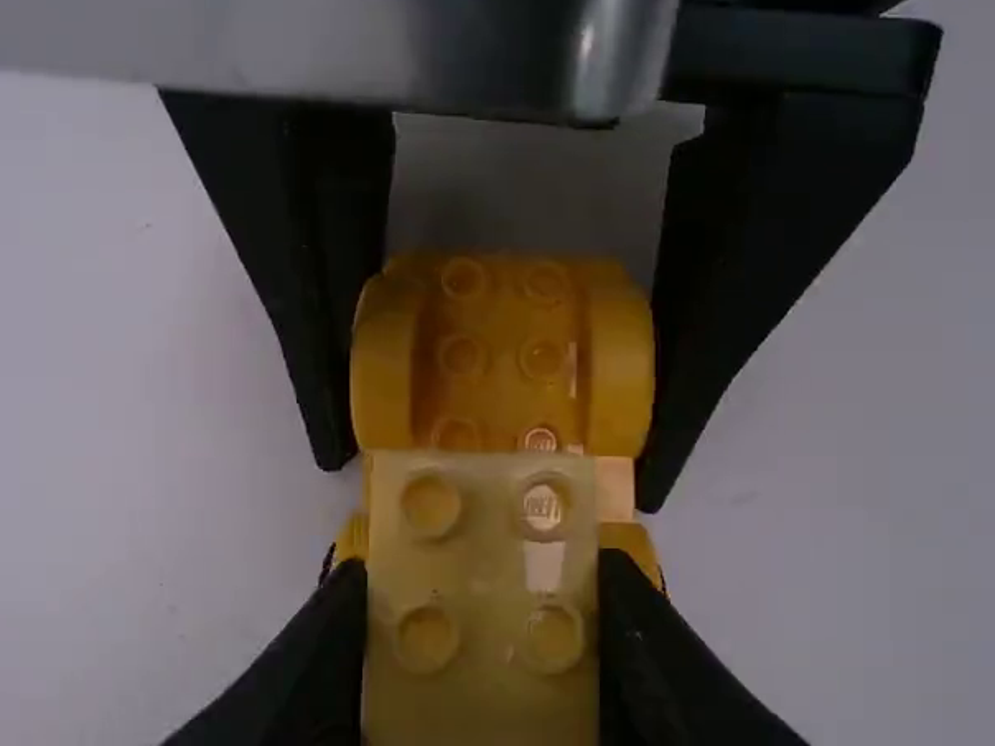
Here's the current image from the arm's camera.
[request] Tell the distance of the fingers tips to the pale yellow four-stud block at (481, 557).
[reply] approximately 10 millimetres
